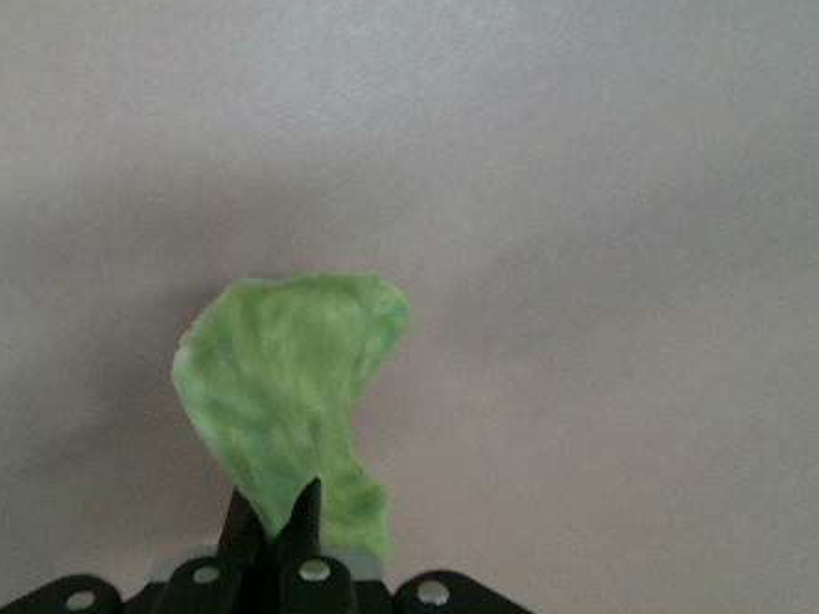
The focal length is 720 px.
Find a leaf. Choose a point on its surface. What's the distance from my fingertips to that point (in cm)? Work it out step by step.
Where the fingertips would meet: at (278, 511), depth ≈ 16.4 cm
Leaf: at (292, 393), depth ≈ 16.2 cm
Forward = object depth - fingertip depth = 16.2 - 16.4 = -0.2 cm
Right of the fingertips ≈ 0.3 cm
Down from the fingertips ≈ -2.8 cm
Total distance = sqrt(forward^2 + right^2 + down^2) = sqrt((-0.2)^2 + 0.3^2 + (-2.8)^2) = 2.8 cm
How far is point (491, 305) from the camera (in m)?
0.27
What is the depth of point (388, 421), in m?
0.28
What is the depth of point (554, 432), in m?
0.28
